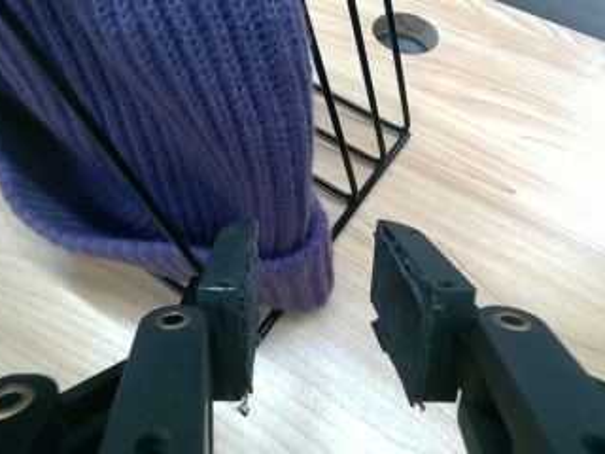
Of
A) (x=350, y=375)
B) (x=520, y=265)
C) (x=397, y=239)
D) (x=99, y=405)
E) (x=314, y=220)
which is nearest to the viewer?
(x=99, y=405)

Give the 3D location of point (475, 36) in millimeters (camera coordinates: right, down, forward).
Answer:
(129, -143, 314)

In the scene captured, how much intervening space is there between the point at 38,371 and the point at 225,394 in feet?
0.452

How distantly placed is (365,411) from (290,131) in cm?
12.5

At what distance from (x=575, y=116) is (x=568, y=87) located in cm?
2.8

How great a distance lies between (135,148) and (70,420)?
103mm

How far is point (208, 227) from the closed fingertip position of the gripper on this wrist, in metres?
0.070

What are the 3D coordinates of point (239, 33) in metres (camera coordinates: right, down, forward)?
(-0.015, -0.044, 0.093)

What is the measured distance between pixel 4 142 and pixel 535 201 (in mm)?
270

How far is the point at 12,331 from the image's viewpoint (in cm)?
17.5

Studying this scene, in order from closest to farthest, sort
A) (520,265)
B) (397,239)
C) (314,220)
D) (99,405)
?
(99,405) < (397,239) < (314,220) < (520,265)

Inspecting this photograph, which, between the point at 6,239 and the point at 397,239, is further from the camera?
the point at 6,239

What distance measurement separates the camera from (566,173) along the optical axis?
0.253m

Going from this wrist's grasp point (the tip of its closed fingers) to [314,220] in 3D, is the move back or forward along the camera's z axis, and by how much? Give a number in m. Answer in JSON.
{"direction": "forward", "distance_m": 0.034}

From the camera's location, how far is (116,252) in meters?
0.150

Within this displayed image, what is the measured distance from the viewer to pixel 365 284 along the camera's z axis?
20.4 centimetres

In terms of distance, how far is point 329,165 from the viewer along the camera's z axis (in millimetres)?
239

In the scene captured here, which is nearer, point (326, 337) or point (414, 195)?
point (326, 337)

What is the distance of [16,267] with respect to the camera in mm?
190

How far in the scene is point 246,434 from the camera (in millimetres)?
165

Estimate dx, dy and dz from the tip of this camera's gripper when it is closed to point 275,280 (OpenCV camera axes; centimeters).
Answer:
(-1.3, 1.3, 3.6)

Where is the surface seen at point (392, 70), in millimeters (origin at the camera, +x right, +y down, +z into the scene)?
(62, -108, 287)

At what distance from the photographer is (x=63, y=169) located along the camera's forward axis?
0.181 m

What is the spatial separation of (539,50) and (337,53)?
0.502 feet

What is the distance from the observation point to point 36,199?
162 mm

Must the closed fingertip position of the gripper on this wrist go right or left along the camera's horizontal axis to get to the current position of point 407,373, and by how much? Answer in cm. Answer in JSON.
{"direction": "right", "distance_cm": 1.8}

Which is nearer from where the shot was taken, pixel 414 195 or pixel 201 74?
pixel 201 74
